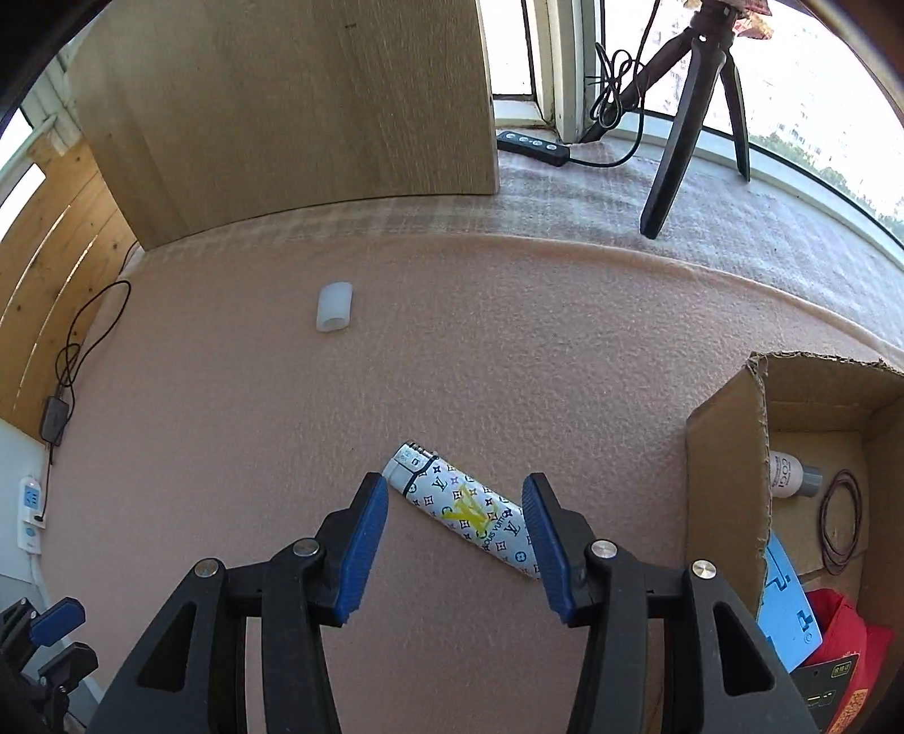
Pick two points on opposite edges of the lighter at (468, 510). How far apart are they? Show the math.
Physical span: about 2.3 cm
Edges: (455, 533), (484, 486)
Span in the image = sqrt((484 - 455)^2 + (533 - 486)^2) = 55 px
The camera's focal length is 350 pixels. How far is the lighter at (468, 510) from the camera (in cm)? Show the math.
Distance = focal length * physical span / span in the image = 350 * 2.3 / 55 = 14.6 cm
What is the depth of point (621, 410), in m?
0.152
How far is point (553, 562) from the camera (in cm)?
7.6
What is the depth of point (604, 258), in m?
0.187
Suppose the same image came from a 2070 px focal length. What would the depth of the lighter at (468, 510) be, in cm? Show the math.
Distance = focal length * physical span / span in the image = 2070 * 2.3 / 55 = 86.6 cm
